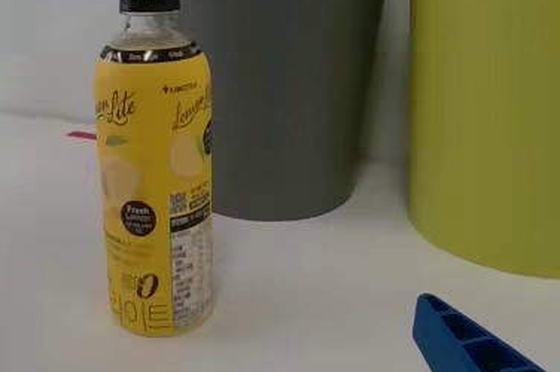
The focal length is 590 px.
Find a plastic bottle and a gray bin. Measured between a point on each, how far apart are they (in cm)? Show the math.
Plastic bottle: at (155, 164), depth ~ 30.1 cm
Gray bin: at (271, 66), depth ~ 42.4 cm
Difference across the image ~ 10.1 cm
Depth difference = 42.4 - 30.1 = 12.3 cm
Distance = sqrt(difference across the image**2 + depth difference**2) = sqrt(10.1**2 + 12.3**2) = 15.9 cm
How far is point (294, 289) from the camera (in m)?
0.39
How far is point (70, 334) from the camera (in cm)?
34.7
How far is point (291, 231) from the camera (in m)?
0.46
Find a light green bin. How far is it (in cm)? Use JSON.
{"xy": [487, 97], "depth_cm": 36.7}
